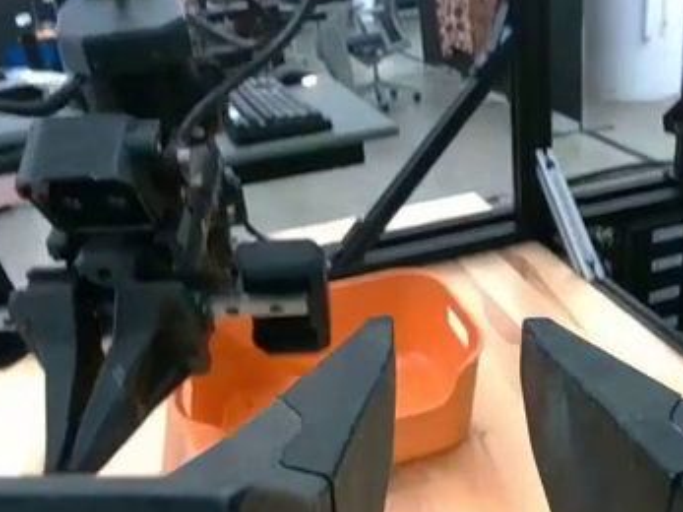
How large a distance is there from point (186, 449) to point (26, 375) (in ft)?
0.711

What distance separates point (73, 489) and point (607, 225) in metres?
0.763

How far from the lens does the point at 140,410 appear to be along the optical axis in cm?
27.0

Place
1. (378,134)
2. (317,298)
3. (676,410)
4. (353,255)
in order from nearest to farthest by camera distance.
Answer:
1. (676,410)
2. (317,298)
3. (353,255)
4. (378,134)

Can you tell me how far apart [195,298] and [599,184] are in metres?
0.657

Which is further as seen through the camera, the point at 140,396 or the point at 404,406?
the point at 404,406

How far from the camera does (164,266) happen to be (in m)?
0.296

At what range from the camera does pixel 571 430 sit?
0.080m

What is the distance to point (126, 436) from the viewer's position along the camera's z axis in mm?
262

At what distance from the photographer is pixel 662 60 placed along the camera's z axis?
11.776 ft

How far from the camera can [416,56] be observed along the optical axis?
523.8 centimetres

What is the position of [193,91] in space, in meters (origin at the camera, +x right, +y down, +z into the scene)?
(-0.074, -0.083, 0.327)

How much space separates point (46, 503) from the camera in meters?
0.037

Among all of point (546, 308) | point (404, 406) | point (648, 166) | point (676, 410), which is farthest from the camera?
point (648, 166)

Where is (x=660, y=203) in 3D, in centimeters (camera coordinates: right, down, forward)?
(38.1, -6.2, 72.8)

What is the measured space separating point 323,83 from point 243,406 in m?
1.005

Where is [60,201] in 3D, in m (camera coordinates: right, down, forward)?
(-0.115, -0.022, 0.272)

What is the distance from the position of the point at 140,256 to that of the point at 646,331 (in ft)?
1.407

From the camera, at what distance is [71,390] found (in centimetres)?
26.1

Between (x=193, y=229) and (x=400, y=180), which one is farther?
(x=400, y=180)

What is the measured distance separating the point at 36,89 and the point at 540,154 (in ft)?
2.884

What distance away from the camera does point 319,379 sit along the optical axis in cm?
8.2
